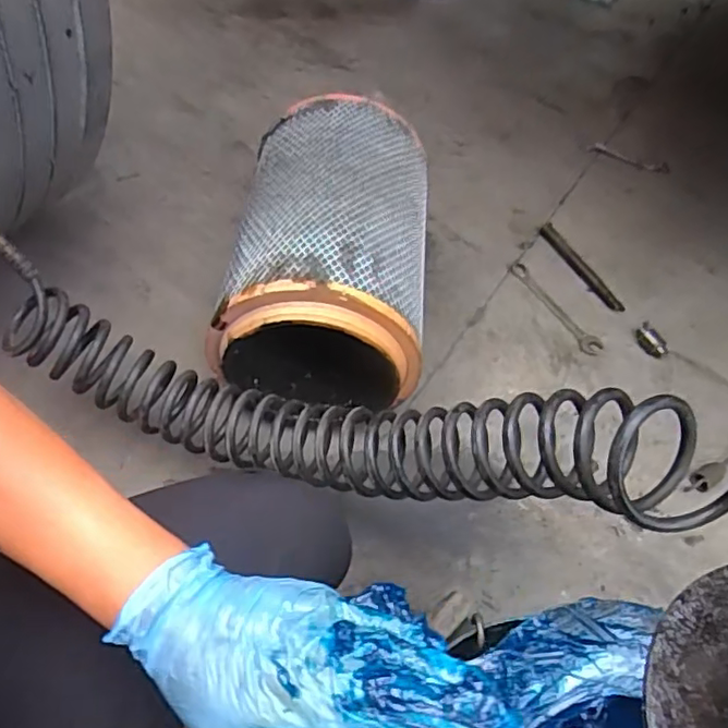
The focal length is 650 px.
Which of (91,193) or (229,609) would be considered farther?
(91,193)

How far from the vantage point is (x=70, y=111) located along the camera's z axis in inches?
30.13

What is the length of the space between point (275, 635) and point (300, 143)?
30.16 inches

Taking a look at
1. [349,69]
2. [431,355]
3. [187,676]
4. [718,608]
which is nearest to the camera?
[718,608]

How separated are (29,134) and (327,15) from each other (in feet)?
4.115

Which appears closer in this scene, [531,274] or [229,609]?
[229,609]

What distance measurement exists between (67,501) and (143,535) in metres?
0.045

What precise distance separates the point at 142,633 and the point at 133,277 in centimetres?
83.5

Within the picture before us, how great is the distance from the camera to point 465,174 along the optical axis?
4.493ft

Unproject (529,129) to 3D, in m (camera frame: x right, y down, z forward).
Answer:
(0.369, -0.524, 1.472)

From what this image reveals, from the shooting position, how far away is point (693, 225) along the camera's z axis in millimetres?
1308

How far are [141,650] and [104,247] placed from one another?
90.3 centimetres

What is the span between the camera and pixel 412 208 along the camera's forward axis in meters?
0.910

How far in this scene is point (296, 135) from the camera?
0.959 meters

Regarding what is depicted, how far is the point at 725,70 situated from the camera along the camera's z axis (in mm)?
1623

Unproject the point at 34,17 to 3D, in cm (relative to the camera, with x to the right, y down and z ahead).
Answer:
(-31.3, -32.8, 62.9)

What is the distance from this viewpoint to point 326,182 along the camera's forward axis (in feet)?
2.821

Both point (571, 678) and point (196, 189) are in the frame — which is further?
point (196, 189)

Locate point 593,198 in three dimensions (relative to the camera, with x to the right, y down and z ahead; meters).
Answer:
(0.470, -0.338, 1.345)

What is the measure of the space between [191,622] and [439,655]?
130mm

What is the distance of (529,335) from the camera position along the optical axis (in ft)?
3.629

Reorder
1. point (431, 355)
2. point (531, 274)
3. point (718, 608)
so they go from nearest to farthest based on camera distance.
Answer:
1. point (718, 608)
2. point (431, 355)
3. point (531, 274)

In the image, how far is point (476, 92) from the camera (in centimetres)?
150.6
